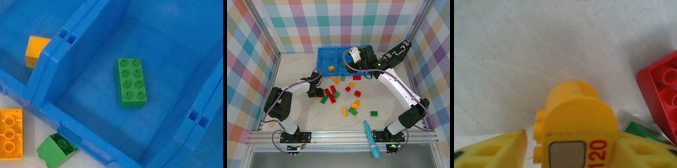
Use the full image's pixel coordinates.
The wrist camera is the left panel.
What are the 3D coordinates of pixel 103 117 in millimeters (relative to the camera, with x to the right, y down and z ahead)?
(-12, 44, 421)

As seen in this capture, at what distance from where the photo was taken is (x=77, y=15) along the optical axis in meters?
0.350

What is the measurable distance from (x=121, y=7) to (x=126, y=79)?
3.77 inches

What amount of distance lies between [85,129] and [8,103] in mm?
121

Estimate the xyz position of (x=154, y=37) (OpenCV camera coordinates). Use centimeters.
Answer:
(6.0, -6.7, 49.1)

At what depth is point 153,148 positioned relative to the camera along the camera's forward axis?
0.368m

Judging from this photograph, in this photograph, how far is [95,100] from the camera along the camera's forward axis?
42.9 centimetres

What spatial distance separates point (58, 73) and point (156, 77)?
0.168m

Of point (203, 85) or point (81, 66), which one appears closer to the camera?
point (203, 85)

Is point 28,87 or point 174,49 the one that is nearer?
point 28,87

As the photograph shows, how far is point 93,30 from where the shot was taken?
0.374m

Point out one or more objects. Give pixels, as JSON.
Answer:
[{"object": "orange brick", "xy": [35, 50]}]

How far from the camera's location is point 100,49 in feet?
1.528

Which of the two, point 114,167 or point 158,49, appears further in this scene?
point 158,49

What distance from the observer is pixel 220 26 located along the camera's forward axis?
1.440 feet

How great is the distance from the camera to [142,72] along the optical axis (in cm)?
46.3

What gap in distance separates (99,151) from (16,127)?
106 millimetres

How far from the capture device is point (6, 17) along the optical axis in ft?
1.511
